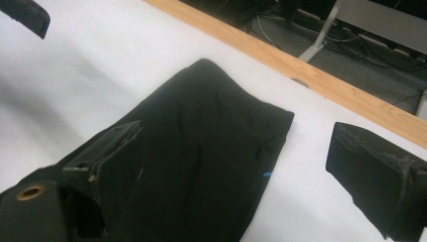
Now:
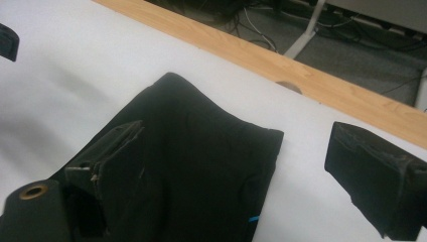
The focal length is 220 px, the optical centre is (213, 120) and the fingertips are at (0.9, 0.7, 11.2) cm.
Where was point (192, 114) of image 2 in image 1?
[221, 92]
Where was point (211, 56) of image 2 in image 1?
[236, 51]
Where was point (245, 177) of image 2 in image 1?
[262, 142]
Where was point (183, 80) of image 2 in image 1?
[215, 65]
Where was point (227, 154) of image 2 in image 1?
[248, 125]
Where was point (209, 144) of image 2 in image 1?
[234, 116]
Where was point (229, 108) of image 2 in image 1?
[251, 91]
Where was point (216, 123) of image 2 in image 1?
[240, 100]
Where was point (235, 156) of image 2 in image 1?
[255, 127]
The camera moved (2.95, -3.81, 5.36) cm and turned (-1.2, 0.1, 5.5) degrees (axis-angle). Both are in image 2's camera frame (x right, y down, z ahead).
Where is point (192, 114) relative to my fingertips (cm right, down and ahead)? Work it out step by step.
Same point in image 1: (221, 92)
Lens distortion: small
Corrected for the turn = (221, 92) rotated by (1.2, -0.1, -5.5) degrees = (218, 87)
Disparity in y = 87 - 114 = -27 px
Pixels from centre = 87 - 120 = -33 px
Depth = (focal length * move down - pixels from centre * move ahead) / disparity = (220 * (-3.81) - (-33) * 5.36) / (-27) = (-838.2 - (-176.88)) / (-27) = -661.32 / (-27) = 24.5 cm
Right of the camera = (x - centre x) * depth / focal length = (192 - 213) * 24.5 / 220 = -2.3 cm
Down from the camera = (y - centre y) * depth / focal length = (114 - 120) * 24.5 / 220 = -0.7 cm
From the fingertips = (right, down, depth) - fingertips = (-2.3, -0.7, 24.5) - (0.9, 0.7, 11.2) = (-3.2, -1.4, 13.3) cm
Would the fingertips close on that exact spot? no
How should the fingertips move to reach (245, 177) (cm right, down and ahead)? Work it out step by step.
Same point in image 1: (262, 142)
Lens distortion: small
Corrected for the turn = (262, 142) rotated by (1.2, -0.1, -5.5) degrees = (263, 133)
Disparity in y = 133 - 177 = -44 px
Pixels from centre = 133 - 120 = 13 px
Depth = (focal length * move down - pixels from centre * move ahead) / disparity = (220 * (-3.81) - 13 * 5.36) / (-44) = (-838.2 - 69.68) / (-44) = -907.88 / (-44) = 20.6 cm
Right of the camera = (x - centre x) * depth / focal length = (245 - 213) * 20.6 / 220 = 3.0 cm
Down from the camera = (y - centre y) * depth / focal length = (177 - 120) * 20.6 / 220 = 5.3 cm
From the fingertips = (right, down, depth) - fingertips = (3.0, 5.3, 20.6) - (0.9, 0.7, 11.2) = (2.1, 4.6, 9.4) cm
Would the fingertips close on that exact spot? no
